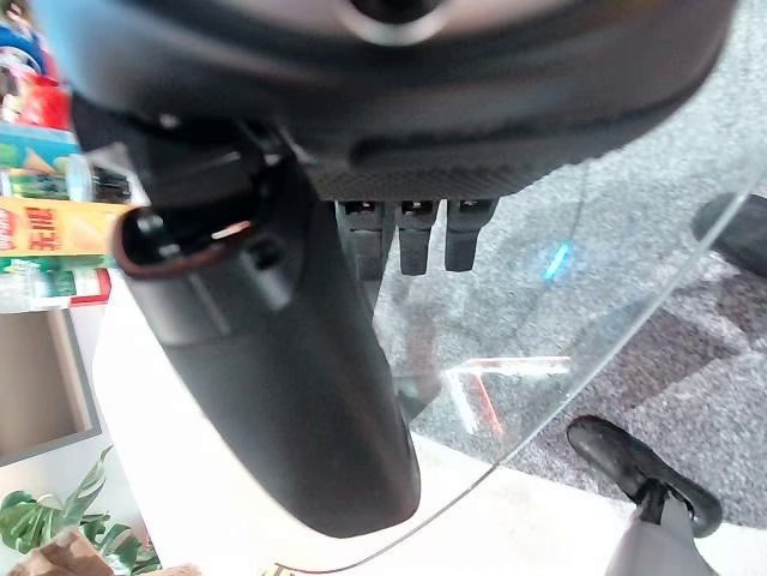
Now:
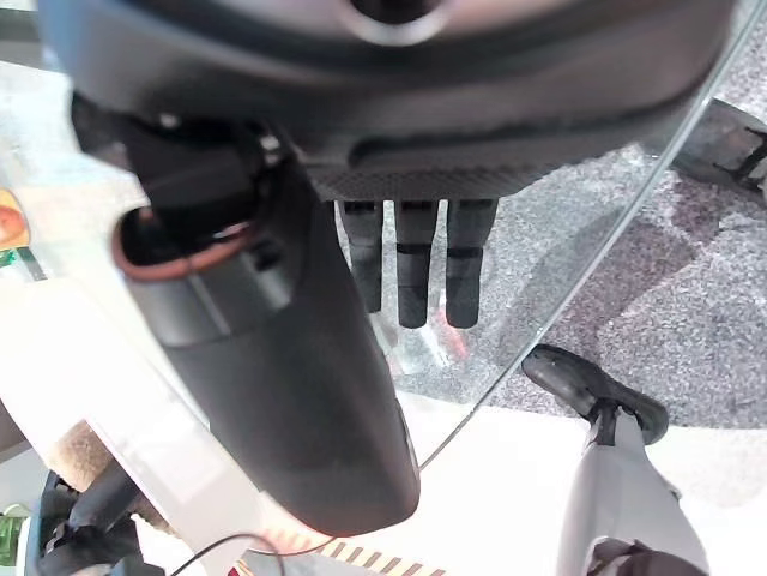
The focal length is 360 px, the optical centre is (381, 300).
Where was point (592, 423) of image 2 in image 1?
[638, 503]
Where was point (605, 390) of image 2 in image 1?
[656, 471]
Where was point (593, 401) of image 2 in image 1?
[642, 481]
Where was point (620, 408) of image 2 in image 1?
[669, 492]
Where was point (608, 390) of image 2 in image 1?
[658, 472]
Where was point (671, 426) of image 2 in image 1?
[724, 522]
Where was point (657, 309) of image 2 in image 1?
[713, 394]
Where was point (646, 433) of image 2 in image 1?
[696, 525]
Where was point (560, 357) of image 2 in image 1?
[608, 430]
